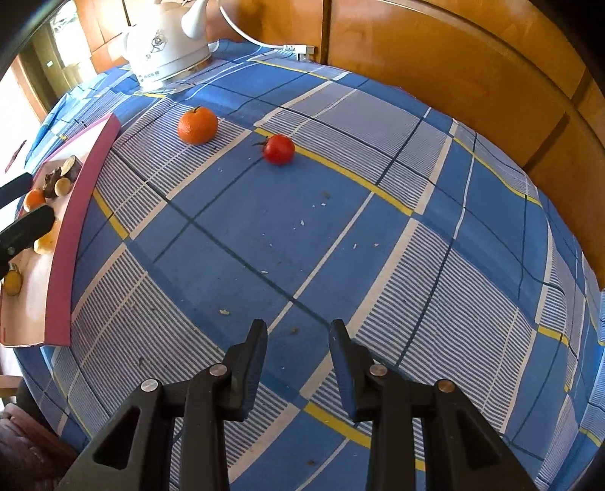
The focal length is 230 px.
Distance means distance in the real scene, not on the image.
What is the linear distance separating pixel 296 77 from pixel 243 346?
33.5 cm

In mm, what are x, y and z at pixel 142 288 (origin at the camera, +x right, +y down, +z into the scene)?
(-111, 18, 140)

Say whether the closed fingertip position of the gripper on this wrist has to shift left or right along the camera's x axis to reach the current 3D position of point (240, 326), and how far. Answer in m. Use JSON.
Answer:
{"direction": "left", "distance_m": 0.036}

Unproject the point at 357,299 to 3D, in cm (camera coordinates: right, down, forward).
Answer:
(3.8, 2.3, 14.3)

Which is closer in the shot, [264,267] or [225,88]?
[264,267]

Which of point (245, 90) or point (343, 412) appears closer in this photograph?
point (343, 412)

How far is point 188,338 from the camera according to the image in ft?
0.43

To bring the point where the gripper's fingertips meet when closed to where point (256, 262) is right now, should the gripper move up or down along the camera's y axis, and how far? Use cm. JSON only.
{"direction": "up", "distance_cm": 3.8}

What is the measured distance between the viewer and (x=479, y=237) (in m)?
0.16

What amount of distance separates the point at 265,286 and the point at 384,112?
0.787 feet

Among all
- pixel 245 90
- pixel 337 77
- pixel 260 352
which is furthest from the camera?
pixel 337 77

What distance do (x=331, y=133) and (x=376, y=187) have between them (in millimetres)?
75

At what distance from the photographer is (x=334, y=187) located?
0.17m

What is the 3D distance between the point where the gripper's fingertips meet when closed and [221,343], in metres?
0.05

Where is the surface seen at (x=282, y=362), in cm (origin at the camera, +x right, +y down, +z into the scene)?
(-0.9, 5.8, 12.8)

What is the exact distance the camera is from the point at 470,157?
0.20 meters

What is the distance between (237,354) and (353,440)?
0.09 meters

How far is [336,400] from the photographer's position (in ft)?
0.39

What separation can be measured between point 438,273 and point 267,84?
0.970 feet

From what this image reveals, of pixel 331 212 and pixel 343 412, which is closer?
pixel 343 412

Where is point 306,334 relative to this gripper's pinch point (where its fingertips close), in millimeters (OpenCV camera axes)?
(4, 6, 5)

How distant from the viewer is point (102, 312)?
12.9cm

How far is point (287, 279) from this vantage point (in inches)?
5.79

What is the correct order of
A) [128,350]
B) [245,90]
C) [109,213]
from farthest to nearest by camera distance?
1. [245,90]
2. [109,213]
3. [128,350]

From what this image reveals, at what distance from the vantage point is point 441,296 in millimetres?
144

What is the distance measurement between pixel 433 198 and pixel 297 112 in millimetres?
164

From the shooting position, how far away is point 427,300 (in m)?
0.14
